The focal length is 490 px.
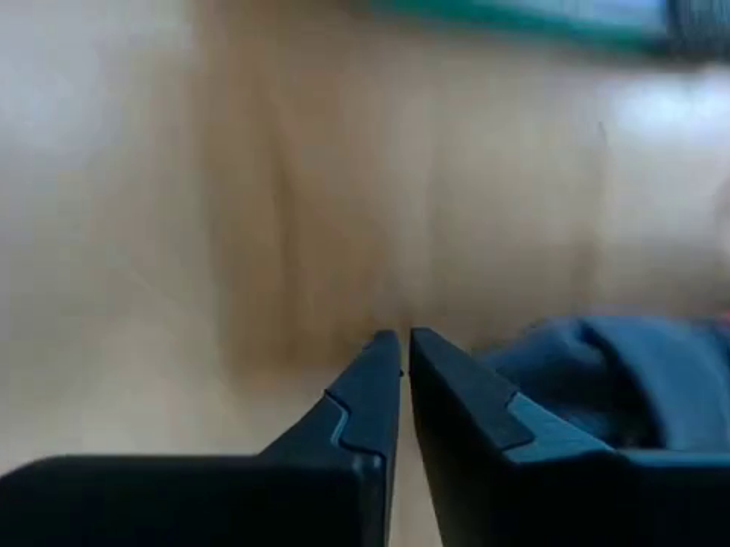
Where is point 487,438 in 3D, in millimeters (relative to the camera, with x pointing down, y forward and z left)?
(21, 61, -15)

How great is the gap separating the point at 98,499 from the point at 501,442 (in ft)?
0.144

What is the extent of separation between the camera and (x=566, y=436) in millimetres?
61

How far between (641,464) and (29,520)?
0.043 m

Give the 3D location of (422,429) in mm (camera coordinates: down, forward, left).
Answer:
(30, 93, -11)

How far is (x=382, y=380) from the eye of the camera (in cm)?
7.8

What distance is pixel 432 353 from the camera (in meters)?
0.089

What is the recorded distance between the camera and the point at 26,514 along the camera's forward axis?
0.034 metres

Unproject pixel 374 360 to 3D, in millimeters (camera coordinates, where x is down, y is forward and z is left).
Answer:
(15, 86, -2)

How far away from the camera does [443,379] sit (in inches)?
3.10

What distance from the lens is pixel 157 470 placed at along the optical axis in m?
0.034

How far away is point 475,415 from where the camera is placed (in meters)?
0.066

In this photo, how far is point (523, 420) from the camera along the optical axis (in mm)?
65

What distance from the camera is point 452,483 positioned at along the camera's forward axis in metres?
0.074

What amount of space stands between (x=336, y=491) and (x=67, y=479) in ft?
0.060

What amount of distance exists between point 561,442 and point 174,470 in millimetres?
46
